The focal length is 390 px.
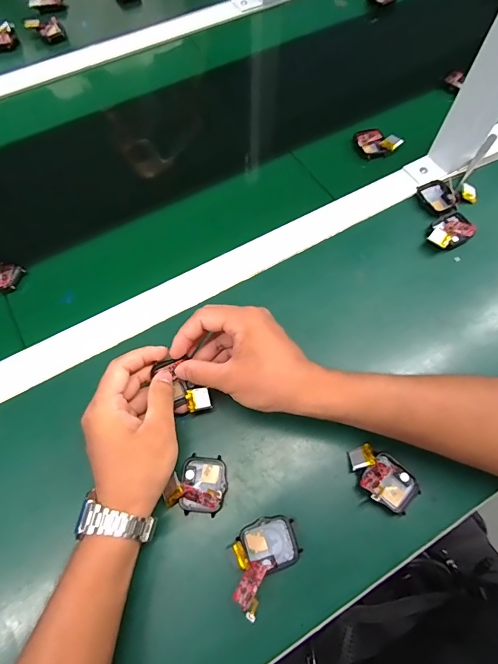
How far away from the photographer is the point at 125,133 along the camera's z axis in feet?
2.716

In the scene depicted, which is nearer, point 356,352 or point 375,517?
point 375,517

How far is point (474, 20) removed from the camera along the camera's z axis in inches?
19.22

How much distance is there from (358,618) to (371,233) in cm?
39.3

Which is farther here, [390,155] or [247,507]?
[390,155]

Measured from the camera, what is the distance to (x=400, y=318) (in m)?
0.405

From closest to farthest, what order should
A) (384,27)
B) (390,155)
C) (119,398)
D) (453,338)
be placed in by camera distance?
(119,398) < (453,338) < (390,155) < (384,27)

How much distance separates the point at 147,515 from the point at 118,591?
1.98 inches

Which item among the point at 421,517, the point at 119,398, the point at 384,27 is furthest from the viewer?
the point at 384,27

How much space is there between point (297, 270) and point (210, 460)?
0.697ft

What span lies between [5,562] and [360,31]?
2.828 feet

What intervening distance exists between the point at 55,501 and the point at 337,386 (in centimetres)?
27.0

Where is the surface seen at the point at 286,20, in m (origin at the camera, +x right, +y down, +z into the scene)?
(0.063, -0.530, 0.663)

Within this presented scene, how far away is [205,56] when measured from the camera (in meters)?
0.795

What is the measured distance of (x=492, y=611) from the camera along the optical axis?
325 mm

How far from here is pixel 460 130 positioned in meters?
0.442

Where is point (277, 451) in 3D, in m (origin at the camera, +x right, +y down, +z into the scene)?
(0.025, 0.108, 0.351)

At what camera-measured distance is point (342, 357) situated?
0.409m

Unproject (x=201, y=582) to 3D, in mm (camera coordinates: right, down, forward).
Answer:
(-39, 204, 317)

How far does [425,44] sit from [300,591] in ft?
2.343

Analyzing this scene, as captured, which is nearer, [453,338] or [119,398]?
[119,398]

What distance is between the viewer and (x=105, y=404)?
289mm

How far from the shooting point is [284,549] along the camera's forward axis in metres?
0.319
